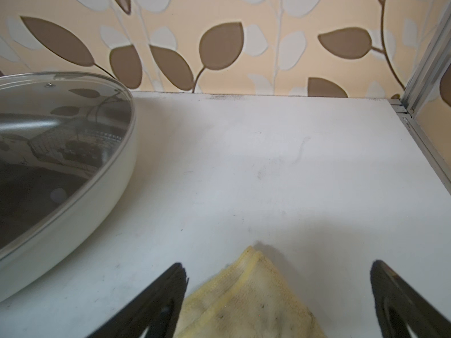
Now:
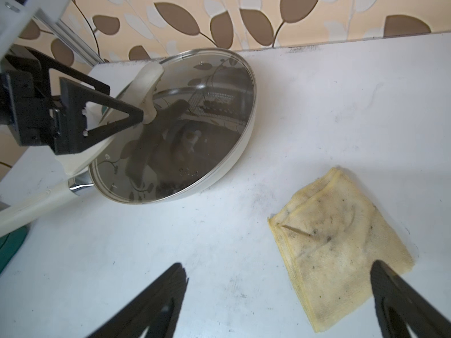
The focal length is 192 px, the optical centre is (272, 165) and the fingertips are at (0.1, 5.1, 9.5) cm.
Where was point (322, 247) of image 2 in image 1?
out of view
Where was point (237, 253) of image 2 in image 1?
out of view
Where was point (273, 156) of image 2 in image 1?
[160, 230]
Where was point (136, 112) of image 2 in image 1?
out of view
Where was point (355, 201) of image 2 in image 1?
[281, 309]
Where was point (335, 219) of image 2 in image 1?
out of view
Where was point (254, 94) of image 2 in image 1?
[129, 128]
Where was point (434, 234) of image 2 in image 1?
out of view
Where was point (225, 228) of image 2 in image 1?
out of view
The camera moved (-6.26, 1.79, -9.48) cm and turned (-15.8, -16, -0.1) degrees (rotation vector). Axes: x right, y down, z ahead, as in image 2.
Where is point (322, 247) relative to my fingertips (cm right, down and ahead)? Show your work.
In image 1: out of view, so can't triangulate
Depth ≈ 26.3 cm
Right of the camera ≈ 6.9 cm
Down from the camera ≈ 10.6 cm
Offset = (right, down, depth) − fingertips = (6.9, 10.6, 26.3) − (0.1, 5.1, 9.5) = (6.8, 5.5, 16.8) cm
If I closed now, would that point be between the fingertips? no
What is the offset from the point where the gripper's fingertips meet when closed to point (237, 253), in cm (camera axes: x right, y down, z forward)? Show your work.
In image 1: out of view, so can't triangulate
Depth ≈ 29.3 cm
Right of the camera ≈ -5.3 cm
Down from the camera ≈ 12.7 cm
Offset = (right, down, depth) − fingertips = (-5.3, 12.7, 29.3) − (0.1, 5.1, 9.5) = (-5.4, 7.6, 19.8) cm
If I closed now, would that point be between the fingertips? no
